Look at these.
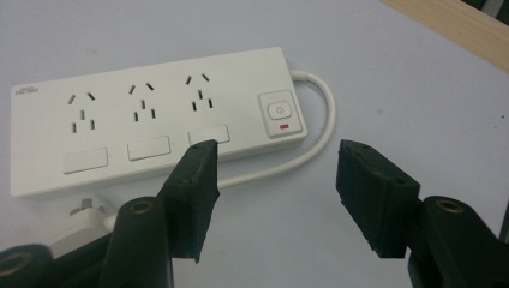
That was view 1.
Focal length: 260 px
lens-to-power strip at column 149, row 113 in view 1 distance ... 19.6 centimetres
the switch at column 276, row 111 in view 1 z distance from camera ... 20.2 centimetres
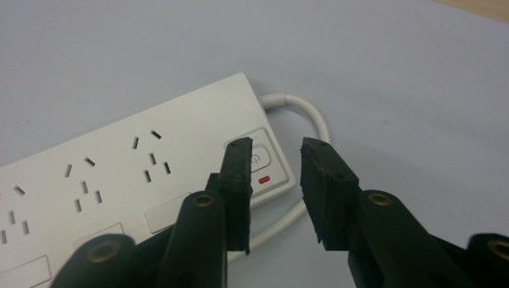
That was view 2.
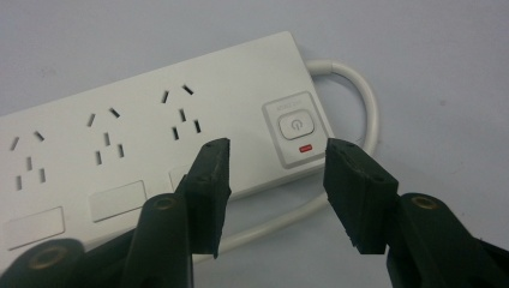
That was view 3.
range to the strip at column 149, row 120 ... 14.5 centimetres
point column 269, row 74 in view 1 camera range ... 21.4 centimetres
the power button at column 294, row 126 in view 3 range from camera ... 13.8 centimetres
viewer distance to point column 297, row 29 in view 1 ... 25.7 centimetres
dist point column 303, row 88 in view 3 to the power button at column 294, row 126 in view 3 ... 2.4 centimetres
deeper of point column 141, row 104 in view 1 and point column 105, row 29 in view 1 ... point column 105, row 29 in view 1
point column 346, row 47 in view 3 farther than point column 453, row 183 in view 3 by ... 2.4 centimetres
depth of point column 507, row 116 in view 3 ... 16.0 centimetres
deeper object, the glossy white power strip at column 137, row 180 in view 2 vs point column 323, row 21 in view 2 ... point column 323, row 21 in view 2
